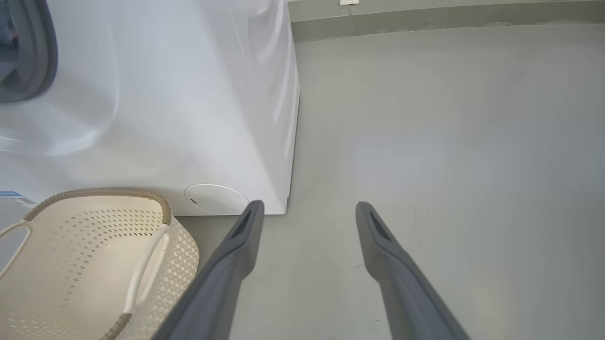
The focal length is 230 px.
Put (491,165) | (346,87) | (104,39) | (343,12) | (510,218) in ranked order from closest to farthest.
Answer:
(104,39) < (510,218) < (491,165) < (346,87) < (343,12)

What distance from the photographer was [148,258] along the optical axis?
0.872 ft

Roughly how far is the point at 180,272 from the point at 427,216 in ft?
1.352

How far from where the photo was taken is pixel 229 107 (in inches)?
9.15

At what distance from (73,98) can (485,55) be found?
36.20 inches

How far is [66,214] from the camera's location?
0.393 metres

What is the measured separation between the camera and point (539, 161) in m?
0.430

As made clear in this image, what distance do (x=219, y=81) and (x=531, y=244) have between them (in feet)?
1.644

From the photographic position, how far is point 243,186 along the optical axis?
1.151 feet

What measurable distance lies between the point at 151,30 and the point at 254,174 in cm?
19.7

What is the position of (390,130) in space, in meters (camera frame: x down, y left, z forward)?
(-0.087, -0.200, 0.528)

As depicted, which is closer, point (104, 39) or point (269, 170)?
point (104, 39)

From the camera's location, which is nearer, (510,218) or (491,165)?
(510,218)

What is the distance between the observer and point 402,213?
0.412m

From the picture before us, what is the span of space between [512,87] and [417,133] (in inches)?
11.86

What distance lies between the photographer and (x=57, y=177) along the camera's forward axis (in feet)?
1.150

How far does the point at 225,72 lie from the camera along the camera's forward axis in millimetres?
204

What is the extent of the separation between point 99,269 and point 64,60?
411mm

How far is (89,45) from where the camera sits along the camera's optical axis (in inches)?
7.86

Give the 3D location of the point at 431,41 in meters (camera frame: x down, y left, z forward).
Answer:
(-0.407, -0.411, 0.725)

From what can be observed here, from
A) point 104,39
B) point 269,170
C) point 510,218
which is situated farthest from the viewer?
point 510,218

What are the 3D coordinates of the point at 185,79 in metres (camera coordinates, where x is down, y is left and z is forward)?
(-0.081, 0.107, 0.207)

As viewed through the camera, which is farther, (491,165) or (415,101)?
(415,101)
